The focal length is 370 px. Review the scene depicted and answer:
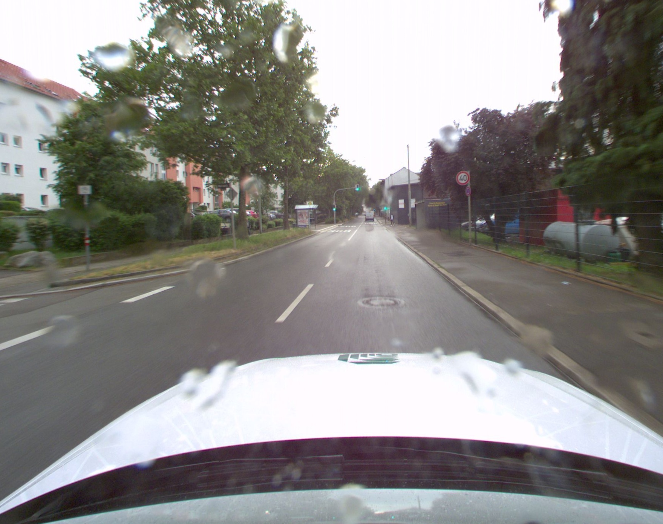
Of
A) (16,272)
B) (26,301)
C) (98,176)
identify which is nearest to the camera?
(26,301)

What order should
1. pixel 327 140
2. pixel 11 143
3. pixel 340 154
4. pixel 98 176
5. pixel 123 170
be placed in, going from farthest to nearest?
1. pixel 340 154
2. pixel 11 143
3. pixel 327 140
4. pixel 98 176
5. pixel 123 170

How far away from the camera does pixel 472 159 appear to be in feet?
50.3

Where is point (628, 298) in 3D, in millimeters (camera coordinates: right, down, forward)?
(4528, 558, 5290)

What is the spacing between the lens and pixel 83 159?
20516 millimetres

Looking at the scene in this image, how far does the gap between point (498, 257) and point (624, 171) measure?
4.81m

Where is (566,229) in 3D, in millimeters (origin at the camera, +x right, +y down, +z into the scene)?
(8209, -1101, 12036)

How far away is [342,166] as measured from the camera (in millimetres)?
67026

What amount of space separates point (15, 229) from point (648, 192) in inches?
814

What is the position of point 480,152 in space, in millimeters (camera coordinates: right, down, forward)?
(7122, -5141, 16311)

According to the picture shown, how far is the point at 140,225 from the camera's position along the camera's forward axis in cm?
1943

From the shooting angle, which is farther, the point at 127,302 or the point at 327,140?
the point at 327,140

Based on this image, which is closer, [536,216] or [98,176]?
[536,216]

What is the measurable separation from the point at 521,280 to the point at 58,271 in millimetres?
14976

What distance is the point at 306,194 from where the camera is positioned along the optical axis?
69520 millimetres

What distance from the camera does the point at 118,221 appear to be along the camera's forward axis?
18.1 metres

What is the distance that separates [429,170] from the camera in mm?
20105

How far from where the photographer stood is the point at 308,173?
30.3 meters

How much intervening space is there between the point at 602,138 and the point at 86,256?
18220 millimetres

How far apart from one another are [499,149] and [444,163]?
2.42 m

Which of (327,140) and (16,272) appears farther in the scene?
(327,140)

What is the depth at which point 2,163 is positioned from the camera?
34529 mm

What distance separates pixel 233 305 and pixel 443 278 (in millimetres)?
4801
